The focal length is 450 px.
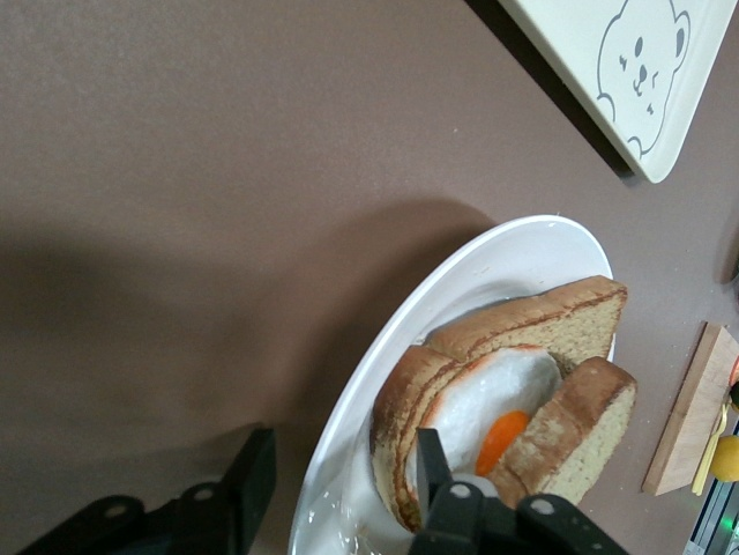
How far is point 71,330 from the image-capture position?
11.0 centimetres

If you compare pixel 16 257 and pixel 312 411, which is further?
pixel 312 411

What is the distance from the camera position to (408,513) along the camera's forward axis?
180mm

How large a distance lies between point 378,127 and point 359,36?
2.9cm

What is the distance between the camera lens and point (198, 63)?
11.3 centimetres

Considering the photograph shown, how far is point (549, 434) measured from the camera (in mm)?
165

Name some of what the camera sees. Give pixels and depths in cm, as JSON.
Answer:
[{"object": "top slice", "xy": [576, 435], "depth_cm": 16.4}, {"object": "fried egg", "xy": [490, 404], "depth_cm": 18.5}]

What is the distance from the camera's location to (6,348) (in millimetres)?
103

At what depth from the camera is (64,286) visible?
107 mm

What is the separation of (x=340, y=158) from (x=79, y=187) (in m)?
0.076

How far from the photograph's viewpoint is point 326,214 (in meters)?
0.151

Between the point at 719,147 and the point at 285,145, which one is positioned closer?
the point at 285,145

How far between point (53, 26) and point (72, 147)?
0.96 inches

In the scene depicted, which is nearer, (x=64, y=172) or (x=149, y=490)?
(x=64, y=172)

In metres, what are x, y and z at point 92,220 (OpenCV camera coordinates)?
(-0.068, -0.015, 0.108)

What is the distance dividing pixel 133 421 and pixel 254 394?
37 millimetres

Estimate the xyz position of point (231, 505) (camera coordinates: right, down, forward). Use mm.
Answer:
(-38, 59, 119)

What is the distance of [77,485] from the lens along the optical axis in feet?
0.398
